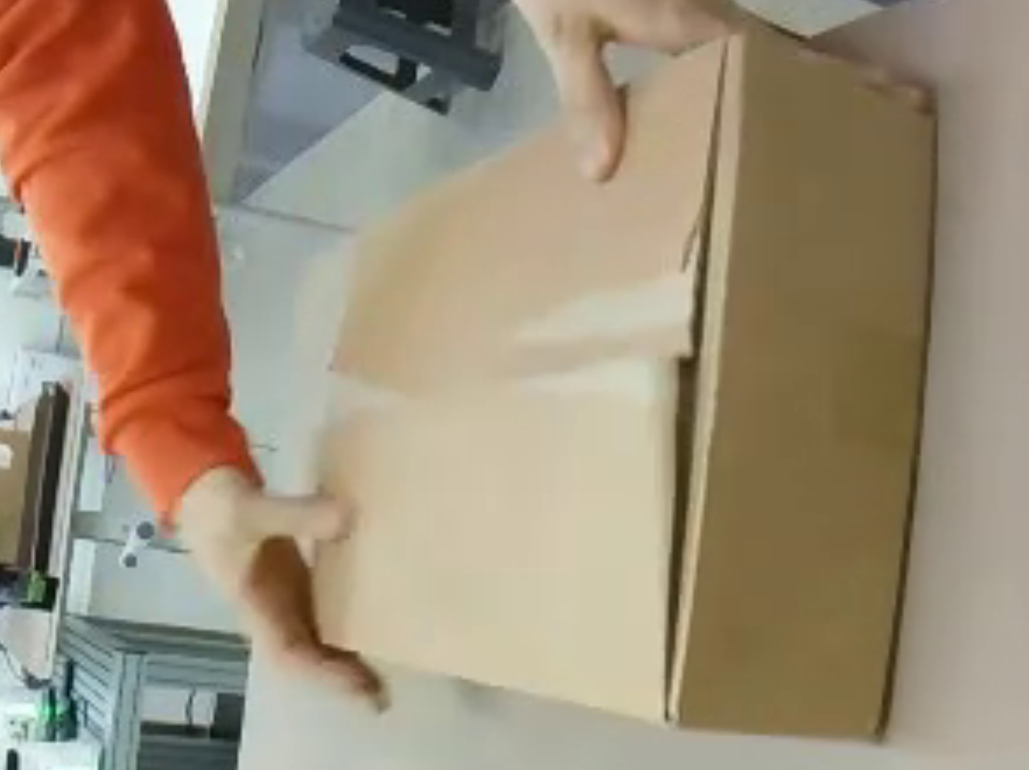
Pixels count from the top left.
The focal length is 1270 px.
The breadth of the box seen at <621, 439> is about 0.232 m.
